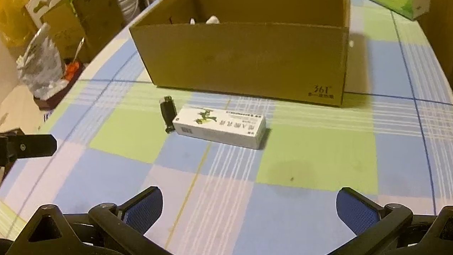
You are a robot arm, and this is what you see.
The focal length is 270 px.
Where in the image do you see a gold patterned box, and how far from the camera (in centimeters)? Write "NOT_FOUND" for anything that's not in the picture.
NOT_FOUND

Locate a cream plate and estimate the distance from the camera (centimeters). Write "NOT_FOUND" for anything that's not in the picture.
NOT_FOUND

Tell me the width of the white medicine box in the real world. [centimeters]
Write "NOT_FOUND" for anything that's not in the picture.
Approximately 4.5 cm

